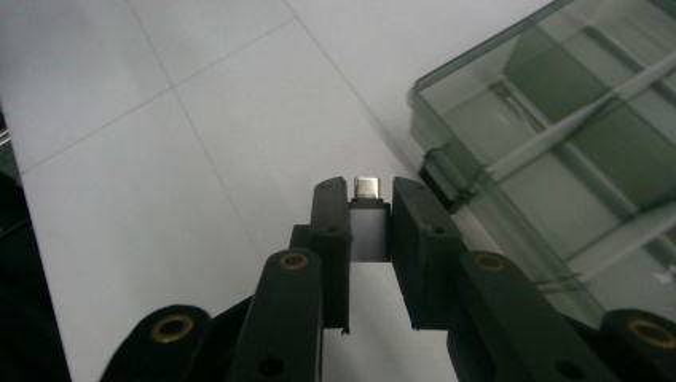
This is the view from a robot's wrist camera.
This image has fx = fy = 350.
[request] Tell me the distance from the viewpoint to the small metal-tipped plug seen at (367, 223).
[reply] I'd estimate 9.8 cm.
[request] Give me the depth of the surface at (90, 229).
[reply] 19.5 cm, roughly.
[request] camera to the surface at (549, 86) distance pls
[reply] It's roughly 16.5 cm from the lens.
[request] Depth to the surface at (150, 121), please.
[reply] That's 21.3 cm.
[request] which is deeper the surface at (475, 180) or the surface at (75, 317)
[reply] The surface at (75, 317) is more distant.
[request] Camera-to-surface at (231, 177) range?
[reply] Roughly 19.4 cm from the viewpoint.
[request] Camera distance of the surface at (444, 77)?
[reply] The depth is 15.5 cm.
